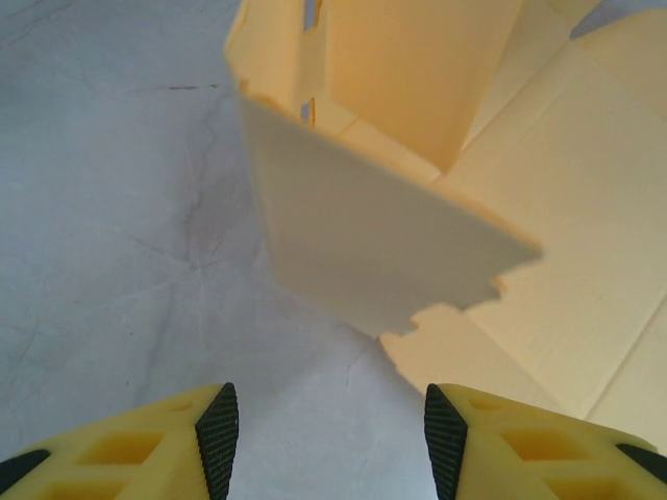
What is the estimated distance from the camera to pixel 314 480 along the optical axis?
13.9 cm

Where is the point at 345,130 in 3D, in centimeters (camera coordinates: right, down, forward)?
(0.7, -4.6, 15.7)

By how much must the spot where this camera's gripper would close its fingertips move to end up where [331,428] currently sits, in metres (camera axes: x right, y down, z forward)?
(0.001, 0.027, 0.050)

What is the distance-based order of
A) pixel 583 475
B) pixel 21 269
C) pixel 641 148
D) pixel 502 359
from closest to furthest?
pixel 583 475 < pixel 21 269 < pixel 502 359 < pixel 641 148

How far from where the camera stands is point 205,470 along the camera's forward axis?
0.234 feet

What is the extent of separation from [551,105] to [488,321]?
0.332 feet

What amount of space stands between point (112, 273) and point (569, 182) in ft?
0.607

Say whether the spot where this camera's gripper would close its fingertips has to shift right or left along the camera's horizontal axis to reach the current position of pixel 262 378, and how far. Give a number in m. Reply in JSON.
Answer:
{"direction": "left", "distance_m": 0.023}

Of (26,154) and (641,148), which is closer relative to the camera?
(26,154)

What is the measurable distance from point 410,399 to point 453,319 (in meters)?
0.034

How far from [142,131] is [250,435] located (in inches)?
4.50

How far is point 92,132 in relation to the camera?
0.145 meters

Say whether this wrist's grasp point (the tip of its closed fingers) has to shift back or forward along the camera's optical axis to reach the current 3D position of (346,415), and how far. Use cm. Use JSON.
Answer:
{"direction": "forward", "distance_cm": 5.2}

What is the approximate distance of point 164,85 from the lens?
6.02 inches

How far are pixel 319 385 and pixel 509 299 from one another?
82mm

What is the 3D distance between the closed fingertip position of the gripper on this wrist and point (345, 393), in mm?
55

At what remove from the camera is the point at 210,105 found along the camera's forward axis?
0.155 m

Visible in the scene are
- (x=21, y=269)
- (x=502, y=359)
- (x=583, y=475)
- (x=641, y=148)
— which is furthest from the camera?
(x=641, y=148)

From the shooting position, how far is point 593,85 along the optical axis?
0.609 ft

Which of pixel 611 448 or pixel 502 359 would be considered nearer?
pixel 611 448

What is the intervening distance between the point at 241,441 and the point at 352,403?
0.132ft

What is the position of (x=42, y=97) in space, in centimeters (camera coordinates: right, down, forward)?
(-10.1, -5.5, 14.4)

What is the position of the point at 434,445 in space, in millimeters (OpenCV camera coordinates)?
(23, 42, 87)

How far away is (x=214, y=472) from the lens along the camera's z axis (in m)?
0.076

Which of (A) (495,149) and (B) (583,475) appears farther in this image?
(A) (495,149)

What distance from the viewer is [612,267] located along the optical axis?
0.172m

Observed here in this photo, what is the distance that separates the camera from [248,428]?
0.452 ft
